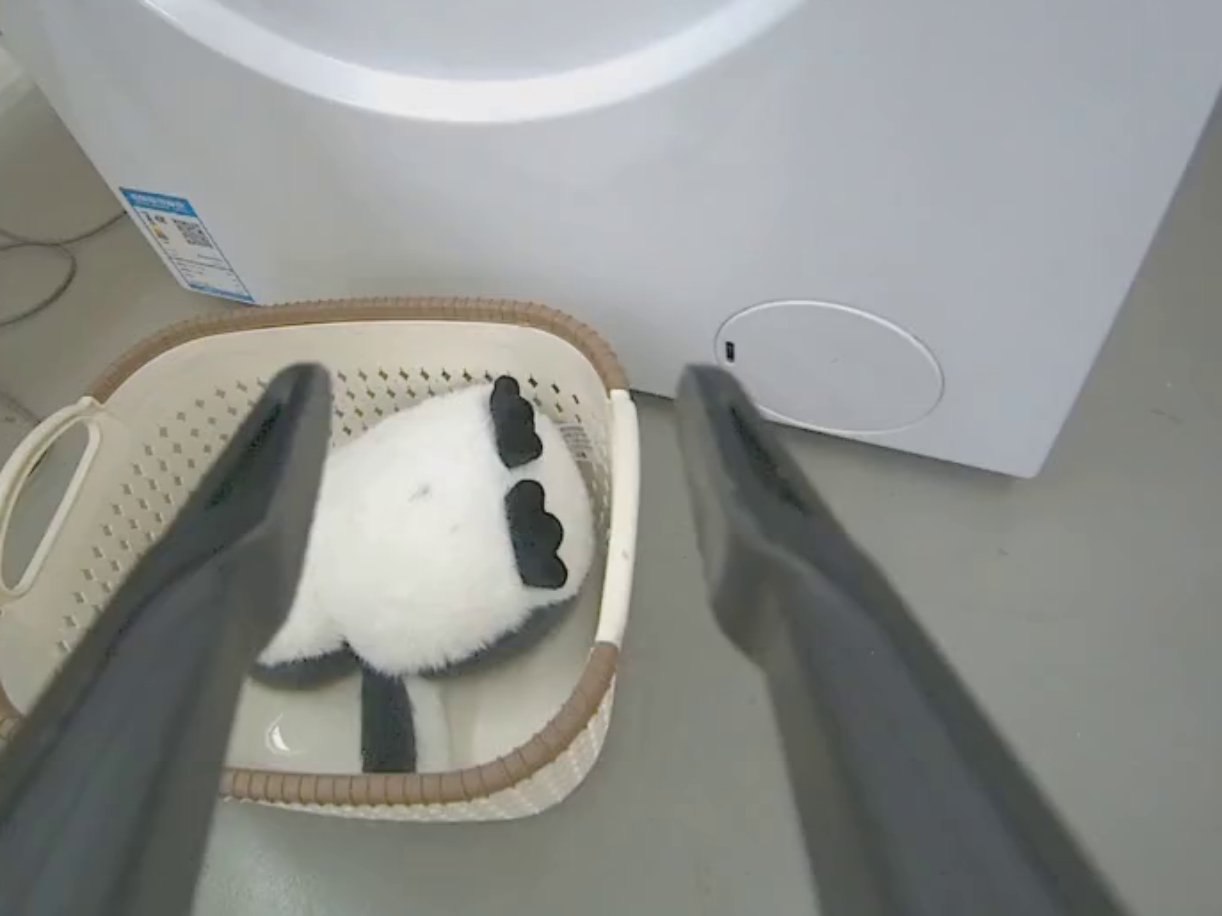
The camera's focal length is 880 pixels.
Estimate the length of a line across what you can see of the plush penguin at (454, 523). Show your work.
Real size ≈ 17.7 cm
Endpoints: (336, 679), (538, 414)
Size in the image = √((538 - 336)² + (679 - 414)²) = 333 px
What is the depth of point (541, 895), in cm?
41.0
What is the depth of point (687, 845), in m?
0.410
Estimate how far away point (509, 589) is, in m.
0.411
